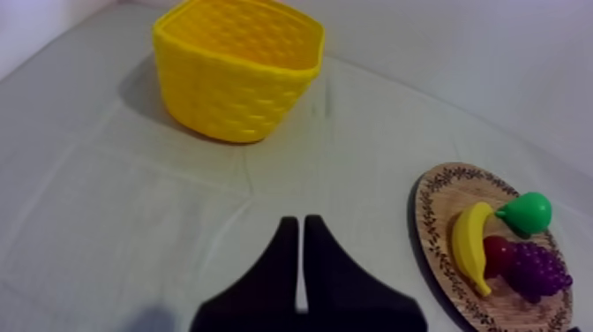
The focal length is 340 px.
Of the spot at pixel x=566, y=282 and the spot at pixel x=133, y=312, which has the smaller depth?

The spot at pixel x=133, y=312

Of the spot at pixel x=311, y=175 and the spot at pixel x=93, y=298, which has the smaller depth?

The spot at pixel x=93, y=298

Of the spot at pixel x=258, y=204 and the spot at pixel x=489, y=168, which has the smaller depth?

The spot at pixel x=258, y=204

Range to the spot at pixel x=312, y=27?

47.2 cm

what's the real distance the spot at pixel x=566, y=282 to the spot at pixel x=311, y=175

39.6 cm

